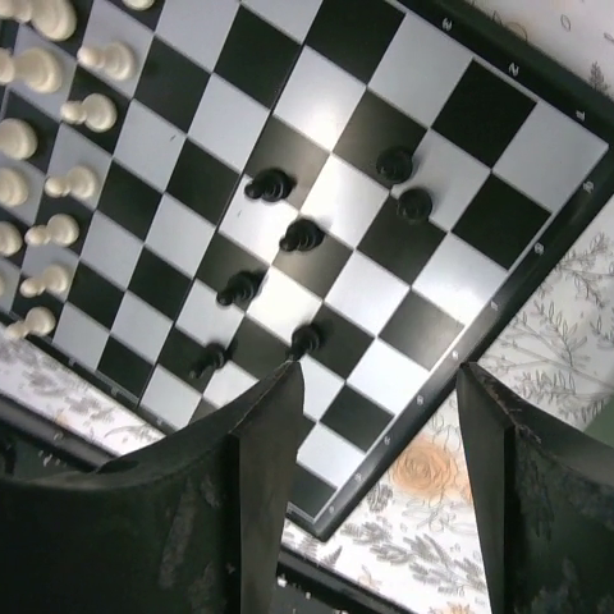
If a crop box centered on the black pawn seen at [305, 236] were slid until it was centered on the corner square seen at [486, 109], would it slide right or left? right
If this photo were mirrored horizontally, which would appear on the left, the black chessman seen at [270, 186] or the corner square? the corner square
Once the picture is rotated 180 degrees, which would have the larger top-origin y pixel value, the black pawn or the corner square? the corner square
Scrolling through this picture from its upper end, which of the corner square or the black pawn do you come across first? the corner square
